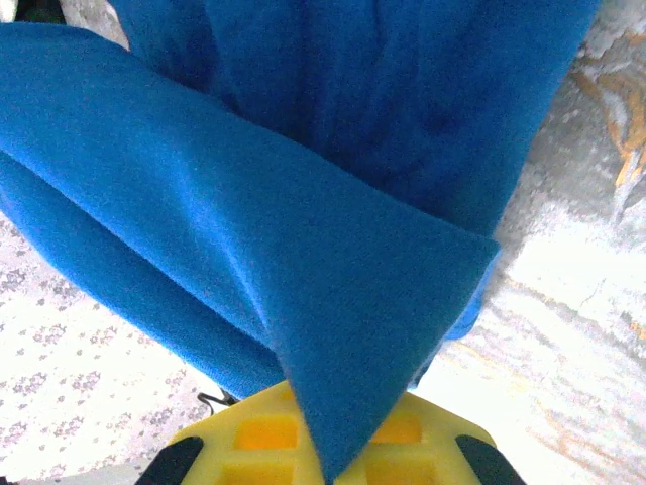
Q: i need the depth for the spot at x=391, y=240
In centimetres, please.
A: about 9.7 centimetres
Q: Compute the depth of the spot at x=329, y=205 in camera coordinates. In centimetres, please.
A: about 10.0 centimetres
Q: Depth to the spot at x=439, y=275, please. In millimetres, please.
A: about 94 millimetres
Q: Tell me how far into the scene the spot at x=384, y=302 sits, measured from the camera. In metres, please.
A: about 0.085 metres
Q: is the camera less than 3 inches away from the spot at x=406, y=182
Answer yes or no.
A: no
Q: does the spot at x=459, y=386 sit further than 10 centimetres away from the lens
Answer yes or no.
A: yes
